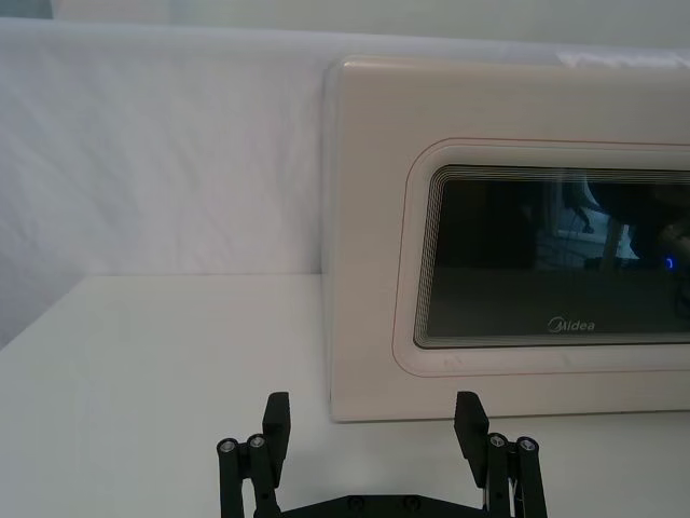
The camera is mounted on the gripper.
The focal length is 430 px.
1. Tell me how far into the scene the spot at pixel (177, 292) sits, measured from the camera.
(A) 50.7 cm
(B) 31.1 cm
(A)
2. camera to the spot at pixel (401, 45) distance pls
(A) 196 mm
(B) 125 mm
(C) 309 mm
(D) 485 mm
(D)
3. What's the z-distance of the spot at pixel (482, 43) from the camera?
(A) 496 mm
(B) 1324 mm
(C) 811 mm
(A)
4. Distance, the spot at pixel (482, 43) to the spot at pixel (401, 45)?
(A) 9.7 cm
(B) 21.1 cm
(A)
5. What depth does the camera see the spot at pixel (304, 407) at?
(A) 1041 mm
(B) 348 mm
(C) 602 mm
(B)
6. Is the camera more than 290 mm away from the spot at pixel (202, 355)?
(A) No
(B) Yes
(B)
